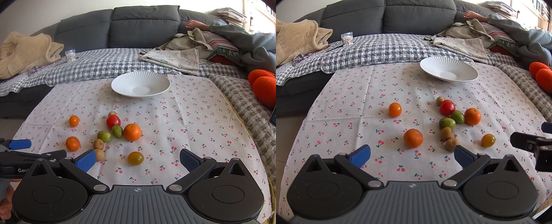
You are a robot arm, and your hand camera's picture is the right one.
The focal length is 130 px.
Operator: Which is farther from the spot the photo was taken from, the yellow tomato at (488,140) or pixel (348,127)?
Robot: Pixel (348,127)
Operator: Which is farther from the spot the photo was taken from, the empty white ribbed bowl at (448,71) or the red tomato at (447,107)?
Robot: The empty white ribbed bowl
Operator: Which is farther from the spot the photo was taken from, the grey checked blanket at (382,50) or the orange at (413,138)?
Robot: The grey checked blanket
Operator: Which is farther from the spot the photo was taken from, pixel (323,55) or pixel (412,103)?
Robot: Pixel (323,55)
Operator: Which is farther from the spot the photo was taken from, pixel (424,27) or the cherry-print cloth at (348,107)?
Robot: Pixel (424,27)
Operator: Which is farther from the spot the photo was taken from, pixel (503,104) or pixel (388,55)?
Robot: Pixel (388,55)
